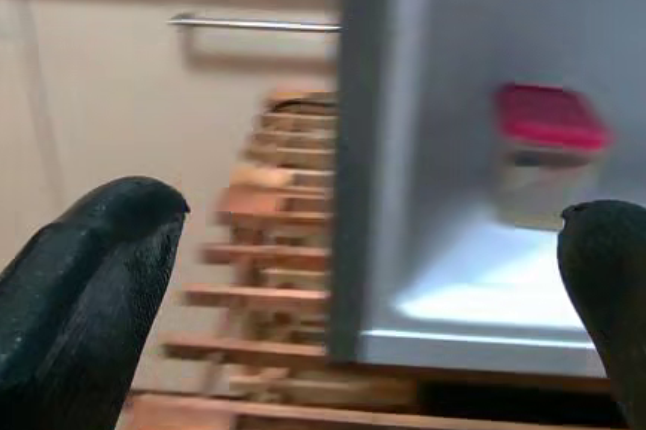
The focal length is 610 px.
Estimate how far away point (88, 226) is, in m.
0.076
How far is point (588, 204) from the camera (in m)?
0.097
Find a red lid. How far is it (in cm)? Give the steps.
Position in the image: (535, 115)
Edge pixels: (497, 110), (602, 122)
Size in pixels = √((602 − 497)² + (122 − 110)²) = 106 px
Physical size ≈ 6.2 cm
Depth = focal length × physical size / size in pixels = 610 × 6.2 / 106 = 35.7 cm
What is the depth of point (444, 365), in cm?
32.3
